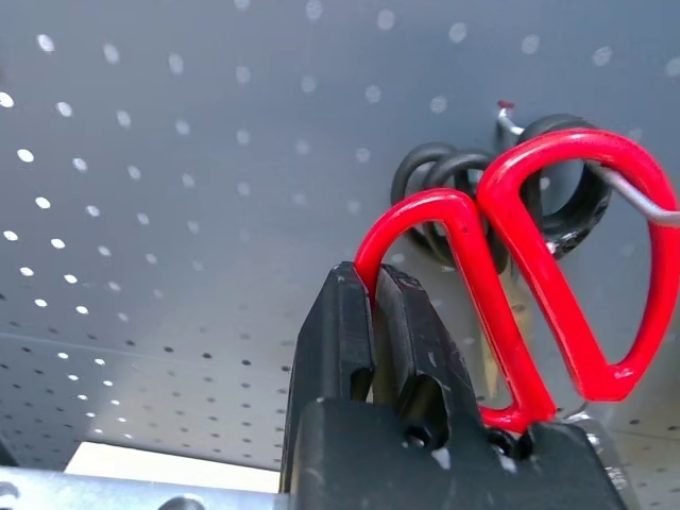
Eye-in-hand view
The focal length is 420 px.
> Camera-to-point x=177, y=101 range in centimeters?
16.0
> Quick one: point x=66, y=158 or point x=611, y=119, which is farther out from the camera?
point x=66, y=158
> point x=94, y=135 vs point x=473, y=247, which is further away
point x=94, y=135
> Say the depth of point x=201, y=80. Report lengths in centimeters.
15.4
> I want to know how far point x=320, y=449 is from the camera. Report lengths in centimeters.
5.8
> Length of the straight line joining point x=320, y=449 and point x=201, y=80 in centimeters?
14.1
